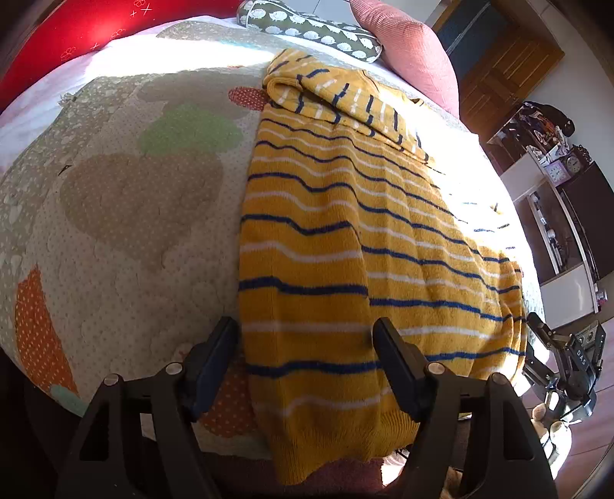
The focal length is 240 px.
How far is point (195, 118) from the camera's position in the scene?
0.17 m

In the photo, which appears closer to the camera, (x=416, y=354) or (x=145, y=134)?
(x=416, y=354)

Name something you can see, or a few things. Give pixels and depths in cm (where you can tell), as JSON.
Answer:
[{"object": "quilted bed cover", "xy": [114, 200], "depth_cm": 11.0}, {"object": "red pillow", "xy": [77, 34]}, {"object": "wooden door", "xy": [503, 73]}, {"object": "green patterned cushion", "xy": [315, 30]}, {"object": "yellow knitted sweater", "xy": [345, 238], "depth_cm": 13.5}, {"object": "pink pillow", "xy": [406, 50]}]

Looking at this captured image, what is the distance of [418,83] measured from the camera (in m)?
0.50

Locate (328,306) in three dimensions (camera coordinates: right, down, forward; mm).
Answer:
(12, 24, 118)

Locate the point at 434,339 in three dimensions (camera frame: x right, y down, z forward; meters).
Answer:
(0.089, 0.056, 0.137)

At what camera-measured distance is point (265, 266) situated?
0.12 metres

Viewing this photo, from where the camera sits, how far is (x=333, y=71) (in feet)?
1.00

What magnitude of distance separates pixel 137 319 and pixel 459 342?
211mm

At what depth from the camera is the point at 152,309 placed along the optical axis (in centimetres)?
9.8

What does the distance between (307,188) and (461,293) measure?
151 millimetres

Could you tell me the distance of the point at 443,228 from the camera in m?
0.21

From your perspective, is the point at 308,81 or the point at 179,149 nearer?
the point at 179,149

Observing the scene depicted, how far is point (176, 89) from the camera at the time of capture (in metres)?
0.19

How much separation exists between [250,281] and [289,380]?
0.05 meters

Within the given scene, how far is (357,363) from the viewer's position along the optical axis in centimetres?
10.8

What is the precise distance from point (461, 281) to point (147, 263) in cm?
23.2

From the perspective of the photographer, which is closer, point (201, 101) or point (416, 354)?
point (416, 354)
